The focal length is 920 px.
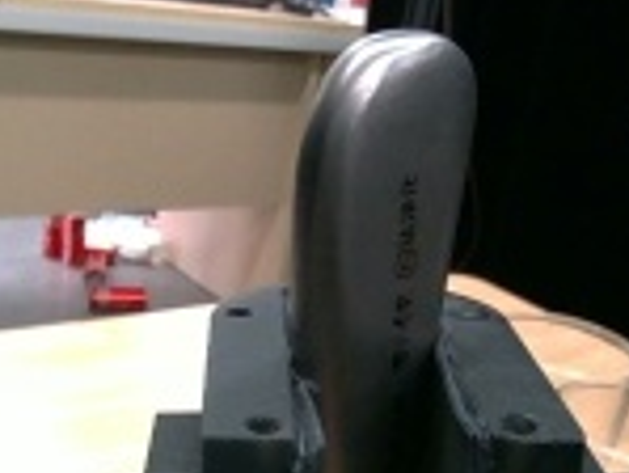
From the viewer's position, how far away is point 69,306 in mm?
2204

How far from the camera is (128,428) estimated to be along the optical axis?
1.494 ft

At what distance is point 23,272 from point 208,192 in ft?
2.127

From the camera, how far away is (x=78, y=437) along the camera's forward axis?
1.439ft

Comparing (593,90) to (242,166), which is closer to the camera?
(593,90)

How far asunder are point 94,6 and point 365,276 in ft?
5.652

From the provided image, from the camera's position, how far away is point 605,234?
5.018ft

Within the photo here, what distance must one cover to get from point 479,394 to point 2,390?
0.428 meters

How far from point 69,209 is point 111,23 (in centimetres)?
36.6

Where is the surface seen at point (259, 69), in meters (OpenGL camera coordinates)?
(-0.120, 0.351, -1.982)

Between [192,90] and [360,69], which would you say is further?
[192,90]

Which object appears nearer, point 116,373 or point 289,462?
point 289,462

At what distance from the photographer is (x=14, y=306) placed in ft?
7.048

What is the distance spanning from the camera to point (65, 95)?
5.641 ft

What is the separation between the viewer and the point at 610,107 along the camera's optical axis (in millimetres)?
1515

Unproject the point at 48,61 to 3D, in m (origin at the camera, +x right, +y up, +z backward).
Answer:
(-0.487, 0.318, -1.680)

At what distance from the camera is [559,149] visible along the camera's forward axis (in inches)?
62.72
